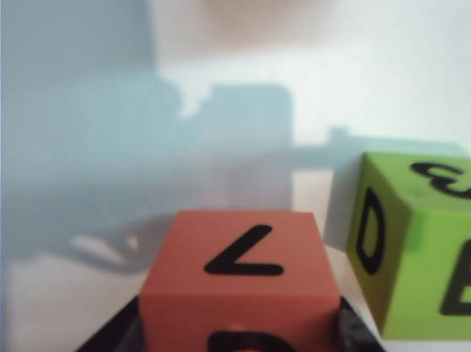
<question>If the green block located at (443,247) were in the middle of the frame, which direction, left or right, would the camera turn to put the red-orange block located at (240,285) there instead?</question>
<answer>left</answer>
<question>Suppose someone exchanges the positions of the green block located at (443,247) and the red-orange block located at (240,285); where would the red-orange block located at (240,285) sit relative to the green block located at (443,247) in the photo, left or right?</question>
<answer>right</answer>
